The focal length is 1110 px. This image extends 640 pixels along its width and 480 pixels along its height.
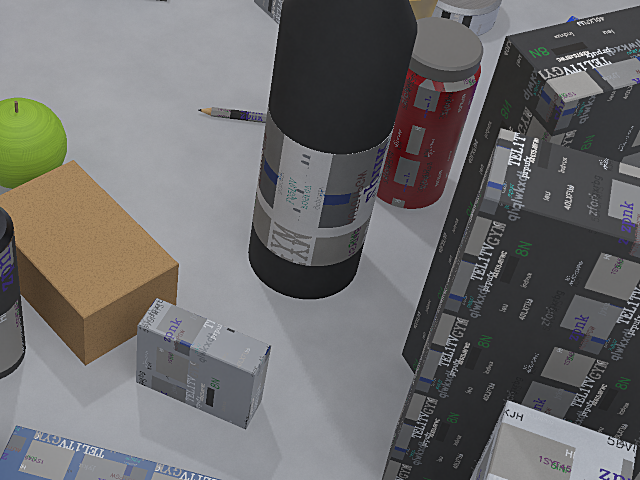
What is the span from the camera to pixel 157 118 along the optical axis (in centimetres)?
96.0

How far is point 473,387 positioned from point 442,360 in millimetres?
27

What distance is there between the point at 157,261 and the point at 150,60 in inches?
11.49

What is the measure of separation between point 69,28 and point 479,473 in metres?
0.622

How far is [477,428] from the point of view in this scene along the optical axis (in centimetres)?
66.4

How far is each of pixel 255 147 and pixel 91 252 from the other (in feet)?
0.726

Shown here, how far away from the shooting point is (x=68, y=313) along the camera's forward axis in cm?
75.8

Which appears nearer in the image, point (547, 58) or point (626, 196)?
point (626, 196)

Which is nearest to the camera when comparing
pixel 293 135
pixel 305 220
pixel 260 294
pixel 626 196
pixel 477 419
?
pixel 626 196

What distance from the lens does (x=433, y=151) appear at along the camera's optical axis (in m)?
0.873

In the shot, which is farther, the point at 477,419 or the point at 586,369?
the point at 477,419

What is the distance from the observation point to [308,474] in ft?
2.459

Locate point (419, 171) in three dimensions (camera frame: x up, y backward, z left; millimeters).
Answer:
(55, -888, -80)

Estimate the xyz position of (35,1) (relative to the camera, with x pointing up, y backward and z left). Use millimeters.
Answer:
(224, -1042, 267)

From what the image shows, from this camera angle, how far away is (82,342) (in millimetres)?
764

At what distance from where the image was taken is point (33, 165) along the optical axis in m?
0.845

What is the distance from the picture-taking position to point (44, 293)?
2.545 feet
